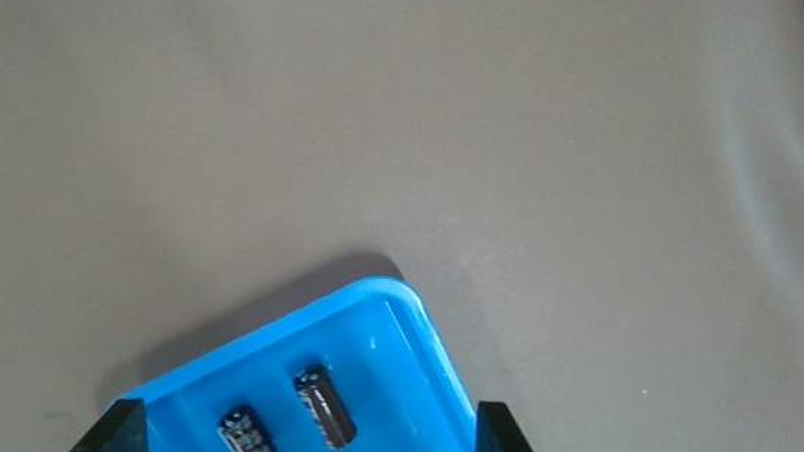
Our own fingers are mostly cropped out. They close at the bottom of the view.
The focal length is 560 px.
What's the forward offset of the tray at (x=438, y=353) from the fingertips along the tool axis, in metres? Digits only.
0.257
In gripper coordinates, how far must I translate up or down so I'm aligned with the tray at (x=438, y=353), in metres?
0.062 down
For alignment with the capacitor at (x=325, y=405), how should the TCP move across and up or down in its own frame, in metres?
0.006 left / 0.102 down
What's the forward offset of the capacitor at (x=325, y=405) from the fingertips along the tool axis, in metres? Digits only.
0.256
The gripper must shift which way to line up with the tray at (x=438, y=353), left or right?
right
